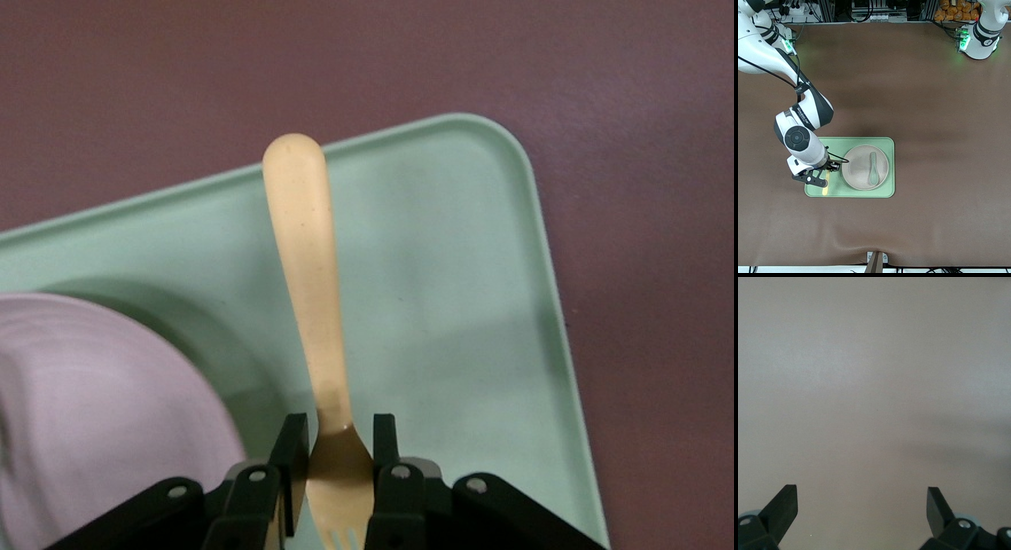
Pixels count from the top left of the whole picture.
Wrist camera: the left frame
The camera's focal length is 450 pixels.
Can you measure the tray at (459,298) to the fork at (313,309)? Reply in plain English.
The estimated distance from the fork at (313,309) to the tray at (459,298) is 9.8 cm.

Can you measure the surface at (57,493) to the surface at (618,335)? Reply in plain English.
The estimated distance from the surface at (618,335) to the surface at (57,493) is 29.5 cm.

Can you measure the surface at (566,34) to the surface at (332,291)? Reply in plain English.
The estimated distance from the surface at (332,291) to the surface at (566,34) is 16.8 cm.

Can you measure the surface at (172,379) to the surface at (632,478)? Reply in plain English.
The estimated distance from the surface at (632,478) to the surface at (172,379) is 23.7 cm.

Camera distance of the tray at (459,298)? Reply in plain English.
In camera coordinates, the tray at (459,298) has a depth of 21.2 cm.

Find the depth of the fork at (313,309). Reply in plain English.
Seen from the camera, the fork at (313,309) lies at a depth of 13.3 cm.

